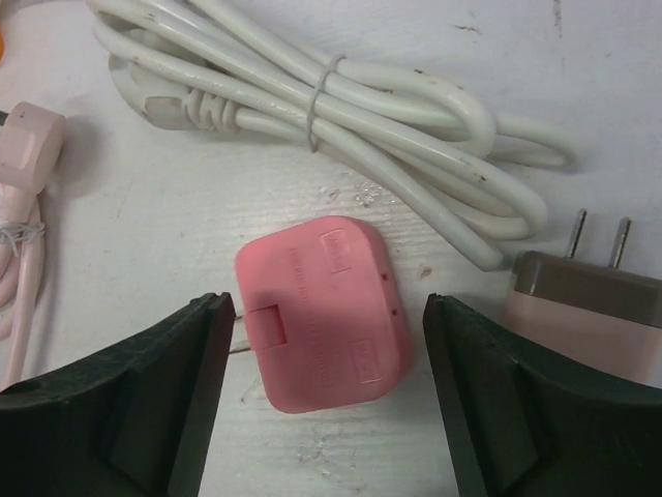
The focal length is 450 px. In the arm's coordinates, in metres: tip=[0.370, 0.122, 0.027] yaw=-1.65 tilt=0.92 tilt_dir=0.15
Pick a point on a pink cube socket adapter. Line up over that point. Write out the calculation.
Pink cube socket adapter: pixel (325, 321)
Spot straight below the gripper: (334, 300)
Error right in the image ≈ -0.003 m
Error up in the image ≈ -0.007 m
Image right, in the arm's axes = (cos(yaw), sin(yaw)) = (cos(-1.65), sin(-1.65)) = (-0.079, -0.997)
Image up, in the arm's axes = (-sin(yaw), cos(yaw)) = (0.997, -0.079)
Move = error right · image right + error up · image up = -0.003 · (-0.079, -0.997) + (-0.007) · (0.997, -0.079) = (-0.007, 0.004) m
New position = tip + move = (0.370, 0.122) + (-0.007, 0.004) = (0.363, 0.126) m
Length of the move = √((-0.007)² + 0.004²) = 0.008 m
Already lined up (within 0.02 m)? 0.008 < 0.02, so yes
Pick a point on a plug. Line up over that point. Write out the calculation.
Plug: pixel (590, 310)
Spot straight below the gripper: (334, 300)
Error right in the image ≈ 0.078 m
Error up in the image ≈ 0.000 m
Image right, in the arm's axes = (cos(yaw), sin(yaw)) = (cos(-1.65), sin(-1.65)) = (-0.079, -0.997)
Image up, in the arm's axes = (-sin(yaw), cos(yaw)) = (0.997, -0.079)
Move = error right · image right + error up · image up = 0.078 · (-0.079, -0.997) + 0.000 · (0.997, -0.079) = (-0.006, -0.078) m
New position = tip + move = (0.370, 0.122) + (-0.006, -0.078) = (0.364, 0.044) m
Length of the move = √((-0.006)² + (-0.078)²) = 0.078 m
Already lined up (within 0.02 m)? 0.078 ≥ 0.02, so no
